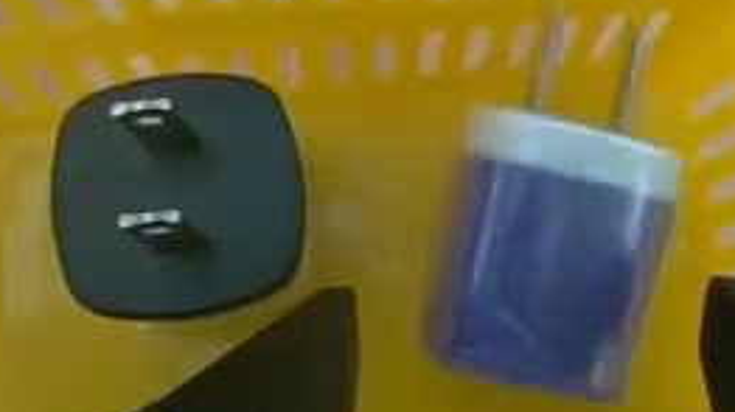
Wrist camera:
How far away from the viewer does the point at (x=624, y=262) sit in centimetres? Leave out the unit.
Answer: 11.5
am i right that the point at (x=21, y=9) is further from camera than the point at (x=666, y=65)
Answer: No
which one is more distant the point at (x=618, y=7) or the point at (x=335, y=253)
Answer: point at (x=335, y=253)
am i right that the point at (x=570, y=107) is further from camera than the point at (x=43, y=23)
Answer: Yes
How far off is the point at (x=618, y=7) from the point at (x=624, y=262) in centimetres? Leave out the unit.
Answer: 3.6
